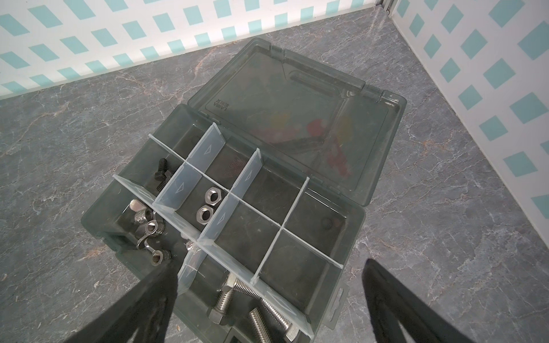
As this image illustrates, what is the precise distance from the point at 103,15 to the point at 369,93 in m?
0.497

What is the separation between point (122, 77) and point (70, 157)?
17.0 cm

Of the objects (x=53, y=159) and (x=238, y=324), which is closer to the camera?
(x=238, y=324)

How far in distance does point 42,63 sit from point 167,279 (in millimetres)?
576

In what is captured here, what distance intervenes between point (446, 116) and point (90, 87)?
657 mm

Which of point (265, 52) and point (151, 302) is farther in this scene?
point (265, 52)

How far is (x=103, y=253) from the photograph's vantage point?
273mm

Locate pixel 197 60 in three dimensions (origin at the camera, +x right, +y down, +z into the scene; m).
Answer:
(-0.148, -0.200, 0.392)

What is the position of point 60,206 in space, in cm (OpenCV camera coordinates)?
(-33.1, 6.2, 30.2)

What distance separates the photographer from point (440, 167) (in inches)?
11.08

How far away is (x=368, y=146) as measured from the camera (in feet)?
0.976

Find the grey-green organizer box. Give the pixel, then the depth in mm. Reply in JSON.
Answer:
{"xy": [354, 231], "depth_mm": 219}

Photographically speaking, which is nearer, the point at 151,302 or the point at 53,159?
the point at 151,302

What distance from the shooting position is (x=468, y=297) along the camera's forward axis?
0.226 meters

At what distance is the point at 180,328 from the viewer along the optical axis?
0.771 feet

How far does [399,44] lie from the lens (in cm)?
36.8

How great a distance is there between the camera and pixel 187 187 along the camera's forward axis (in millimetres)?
277

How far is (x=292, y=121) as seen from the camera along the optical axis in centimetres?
32.4
